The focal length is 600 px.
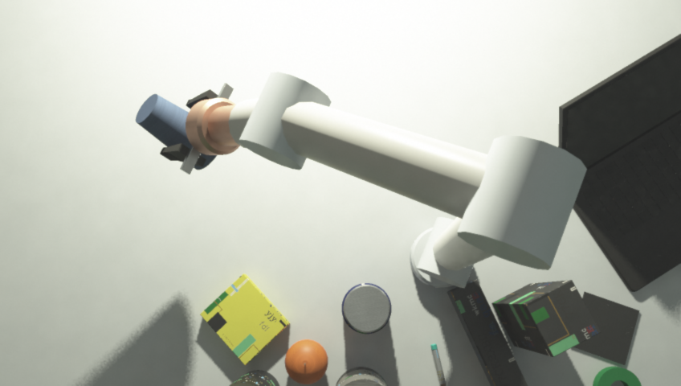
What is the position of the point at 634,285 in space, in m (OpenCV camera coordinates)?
(0.478, 0.151, 0.981)

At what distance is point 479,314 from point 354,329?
0.21 metres

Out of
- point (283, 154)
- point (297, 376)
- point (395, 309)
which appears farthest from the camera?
point (395, 309)

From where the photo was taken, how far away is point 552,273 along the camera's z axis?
1.00 meters

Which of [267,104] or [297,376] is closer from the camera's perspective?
[267,104]

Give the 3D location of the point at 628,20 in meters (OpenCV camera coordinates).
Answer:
(0.511, -0.306, 1.073)

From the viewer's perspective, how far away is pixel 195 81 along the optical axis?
1.07m

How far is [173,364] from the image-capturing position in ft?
3.22

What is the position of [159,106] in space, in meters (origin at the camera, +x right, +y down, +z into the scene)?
(-0.238, -0.114, 0.796)

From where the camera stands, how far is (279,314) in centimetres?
96.8

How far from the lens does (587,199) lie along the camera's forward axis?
1006 mm

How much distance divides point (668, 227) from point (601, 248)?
11.5 cm

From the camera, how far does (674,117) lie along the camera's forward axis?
3.376 ft

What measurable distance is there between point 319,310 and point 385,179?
1.667ft

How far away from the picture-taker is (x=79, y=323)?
996 millimetres

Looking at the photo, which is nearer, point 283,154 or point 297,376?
point 283,154

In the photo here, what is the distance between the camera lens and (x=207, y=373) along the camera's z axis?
38.56 inches

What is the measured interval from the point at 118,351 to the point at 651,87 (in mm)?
943

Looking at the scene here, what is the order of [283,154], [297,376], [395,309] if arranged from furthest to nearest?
1. [395,309]
2. [297,376]
3. [283,154]

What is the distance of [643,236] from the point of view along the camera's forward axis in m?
0.99

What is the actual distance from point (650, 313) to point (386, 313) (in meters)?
0.46

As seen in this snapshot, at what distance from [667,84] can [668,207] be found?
0.673 feet
